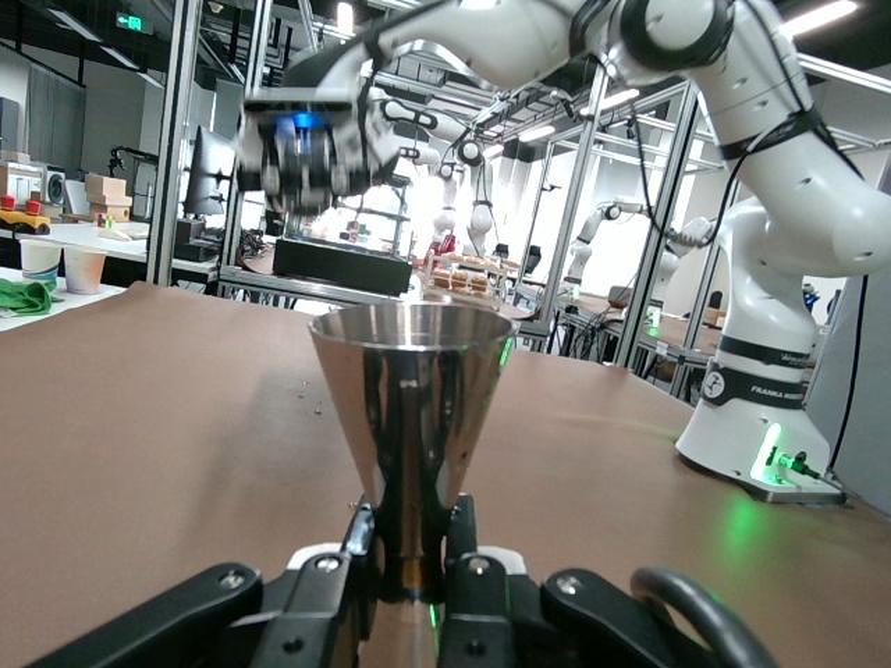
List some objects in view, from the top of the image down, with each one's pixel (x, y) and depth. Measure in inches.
- paper cup: [41, 259], 41.0 in
- paper cup: [84, 266], 42.1 in
- green cloth: [22, 299], 34.9 in

